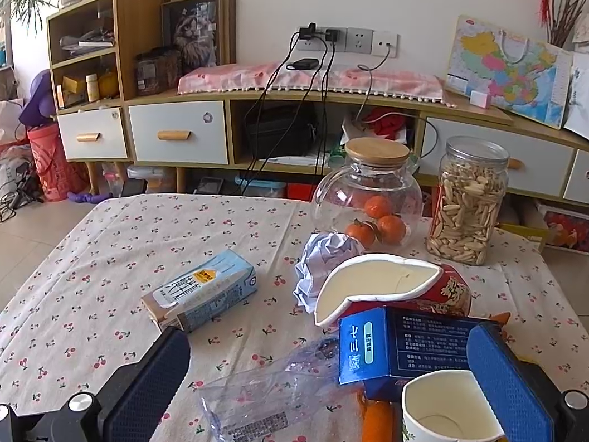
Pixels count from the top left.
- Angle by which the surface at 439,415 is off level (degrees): 52
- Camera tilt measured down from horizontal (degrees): 31
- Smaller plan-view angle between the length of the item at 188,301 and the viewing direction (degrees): 47
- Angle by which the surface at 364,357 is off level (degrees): 35
